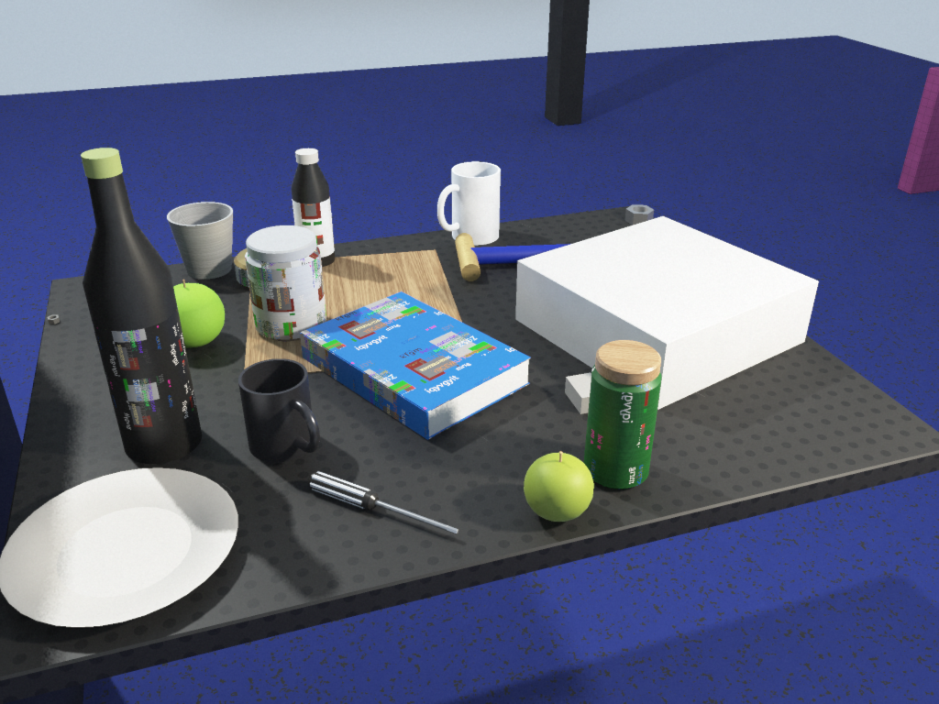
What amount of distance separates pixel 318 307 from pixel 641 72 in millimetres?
4756

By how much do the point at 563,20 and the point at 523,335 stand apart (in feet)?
11.151

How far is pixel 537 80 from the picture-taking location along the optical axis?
5.160m

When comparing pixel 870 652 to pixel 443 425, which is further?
pixel 870 652

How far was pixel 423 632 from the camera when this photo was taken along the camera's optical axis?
156.4 centimetres

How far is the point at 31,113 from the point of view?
4.517 meters

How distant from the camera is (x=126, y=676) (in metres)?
1.480

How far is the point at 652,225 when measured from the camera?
1162 millimetres

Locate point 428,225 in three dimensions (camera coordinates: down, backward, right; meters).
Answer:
(-0.473, -3.218, -0.152)

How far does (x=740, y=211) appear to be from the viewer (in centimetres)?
334.4

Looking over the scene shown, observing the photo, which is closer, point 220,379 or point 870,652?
point 220,379

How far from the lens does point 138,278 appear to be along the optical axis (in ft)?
2.494

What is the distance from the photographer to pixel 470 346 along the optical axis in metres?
0.975

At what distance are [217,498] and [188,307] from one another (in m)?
0.300

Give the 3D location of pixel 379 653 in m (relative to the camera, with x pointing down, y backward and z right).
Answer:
(0.532, -1.525, -0.160)

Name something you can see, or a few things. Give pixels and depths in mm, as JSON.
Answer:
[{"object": "cup", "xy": [204, 240], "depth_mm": 1169}, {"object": "bottle", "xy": [137, 324], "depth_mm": 773}]

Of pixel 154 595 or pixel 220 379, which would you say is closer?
pixel 154 595

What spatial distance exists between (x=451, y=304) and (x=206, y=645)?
0.574 meters
